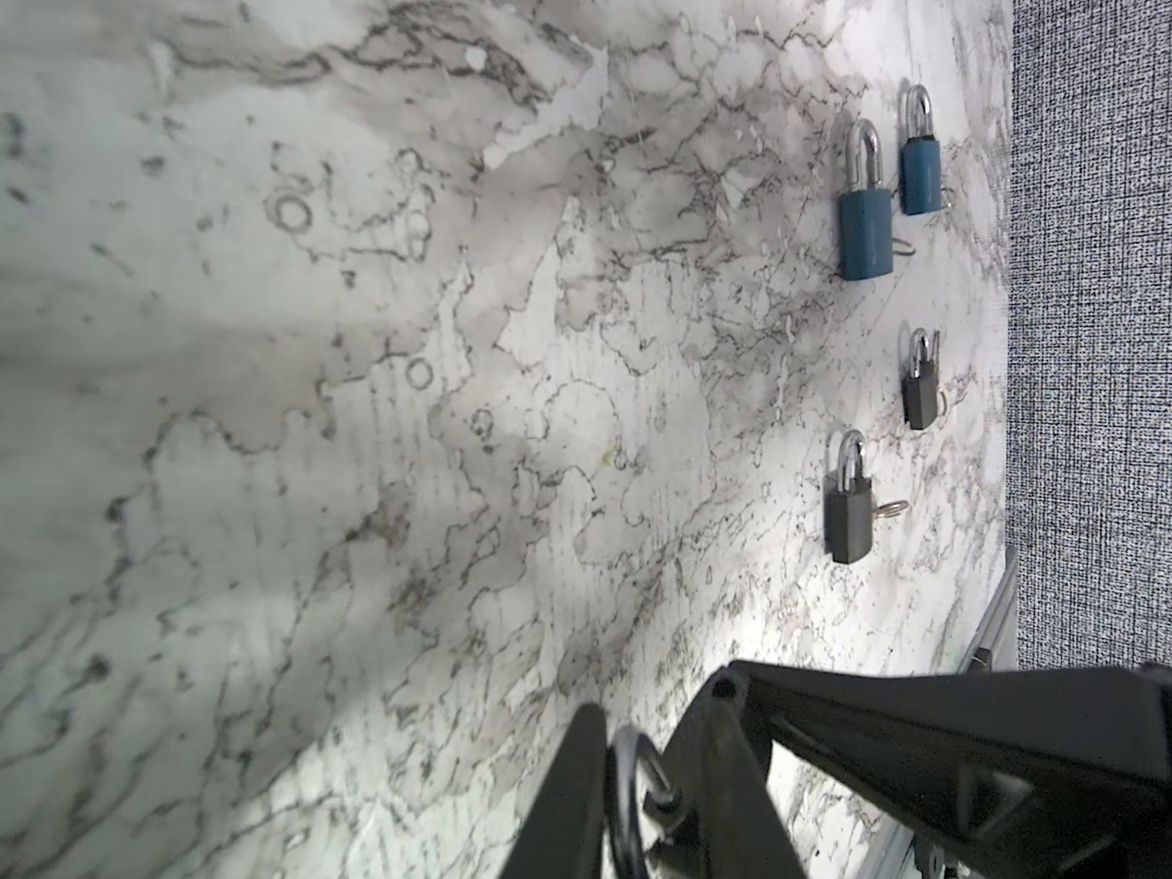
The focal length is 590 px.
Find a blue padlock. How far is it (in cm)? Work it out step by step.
Pixel: (865, 202)
Opposite edges: (861, 119), (867, 278)
Size in pixels = √((867 - 861)² + (278 - 119)²) = 159 px
Physical size ≈ 7.2 cm
Distance = focal length · physical size / size in pixels = 590 · 7.2 / 159 = 26.7 cm
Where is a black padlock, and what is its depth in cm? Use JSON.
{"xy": [924, 350], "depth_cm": 33.9}
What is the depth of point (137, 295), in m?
0.078
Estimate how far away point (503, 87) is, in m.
0.121
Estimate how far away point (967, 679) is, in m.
0.115
